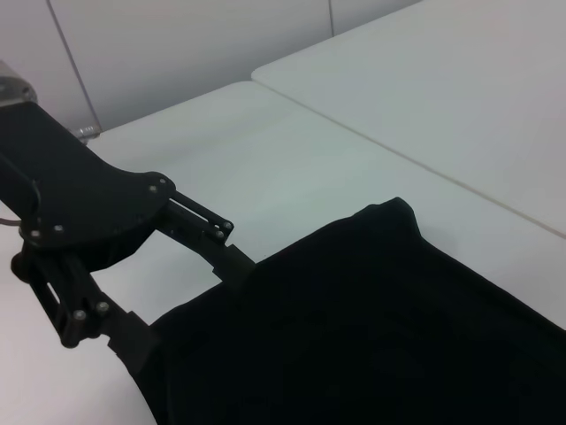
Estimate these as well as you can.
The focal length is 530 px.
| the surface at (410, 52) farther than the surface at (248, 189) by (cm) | 21.6 |
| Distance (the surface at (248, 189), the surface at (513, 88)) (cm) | 33.1 |
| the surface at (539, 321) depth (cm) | 35.1 |
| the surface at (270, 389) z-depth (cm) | 34.4 |
